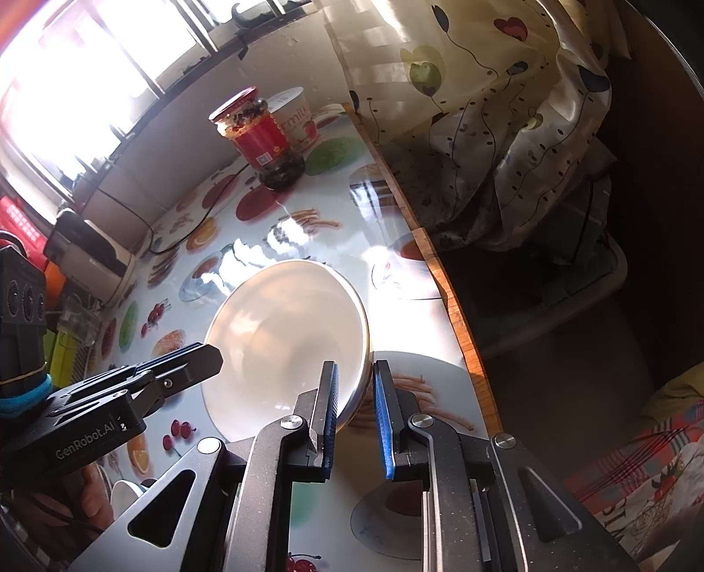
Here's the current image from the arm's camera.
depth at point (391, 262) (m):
0.201
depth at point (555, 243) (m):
0.389
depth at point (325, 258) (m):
0.232
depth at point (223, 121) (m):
0.232
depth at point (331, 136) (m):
0.351
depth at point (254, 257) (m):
0.277
